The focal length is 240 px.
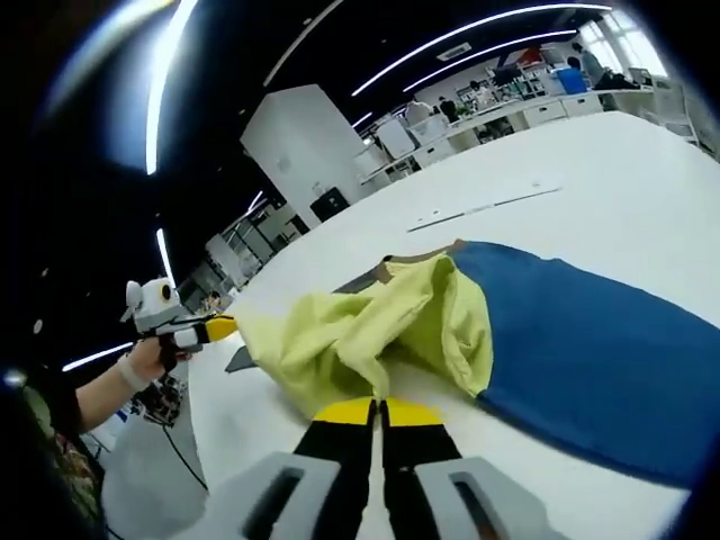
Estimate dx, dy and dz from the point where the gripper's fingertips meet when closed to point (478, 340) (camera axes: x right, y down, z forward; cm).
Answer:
(6.2, -1.8, 2.5)

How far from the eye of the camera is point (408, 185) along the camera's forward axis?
2.607 feet

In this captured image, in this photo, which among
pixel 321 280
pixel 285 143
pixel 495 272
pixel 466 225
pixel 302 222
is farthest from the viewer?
pixel 302 222

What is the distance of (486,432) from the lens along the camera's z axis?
11.2 centimetres

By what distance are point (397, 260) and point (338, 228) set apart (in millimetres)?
610

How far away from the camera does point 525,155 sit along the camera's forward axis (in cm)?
40.0

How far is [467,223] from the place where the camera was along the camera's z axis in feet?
1.07

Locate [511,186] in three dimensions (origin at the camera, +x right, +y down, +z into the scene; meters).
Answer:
(0.234, -0.173, 0.329)

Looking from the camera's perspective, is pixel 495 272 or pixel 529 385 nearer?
pixel 529 385

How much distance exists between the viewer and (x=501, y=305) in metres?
0.17

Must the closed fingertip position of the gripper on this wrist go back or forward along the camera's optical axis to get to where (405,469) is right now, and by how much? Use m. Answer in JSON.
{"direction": "back", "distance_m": 0.073}

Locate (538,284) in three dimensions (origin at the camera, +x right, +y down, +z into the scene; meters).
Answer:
(0.136, -0.003, 0.162)

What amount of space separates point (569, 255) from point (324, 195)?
273.3cm

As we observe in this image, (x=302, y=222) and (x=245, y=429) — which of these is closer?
(x=245, y=429)

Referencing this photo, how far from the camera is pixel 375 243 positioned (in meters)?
0.50

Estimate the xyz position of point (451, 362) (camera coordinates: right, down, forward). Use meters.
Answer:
(0.050, 0.048, 0.141)

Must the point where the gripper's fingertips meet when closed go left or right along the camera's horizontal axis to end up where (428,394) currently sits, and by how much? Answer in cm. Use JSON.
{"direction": "right", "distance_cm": 2.9}

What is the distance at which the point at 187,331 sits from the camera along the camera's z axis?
23.2cm

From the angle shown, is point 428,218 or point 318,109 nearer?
point 428,218

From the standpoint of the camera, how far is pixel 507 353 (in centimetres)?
13.8

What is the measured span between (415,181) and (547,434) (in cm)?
83.5

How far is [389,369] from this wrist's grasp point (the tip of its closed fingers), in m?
0.08

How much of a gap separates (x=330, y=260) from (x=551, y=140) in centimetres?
68.0

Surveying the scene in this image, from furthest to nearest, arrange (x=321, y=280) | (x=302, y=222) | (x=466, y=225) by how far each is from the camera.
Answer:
(x=302, y=222)
(x=321, y=280)
(x=466, y=225)

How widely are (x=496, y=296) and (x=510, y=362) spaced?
67 millimetres

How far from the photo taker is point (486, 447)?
0.10m

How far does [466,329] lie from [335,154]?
10.088 ft
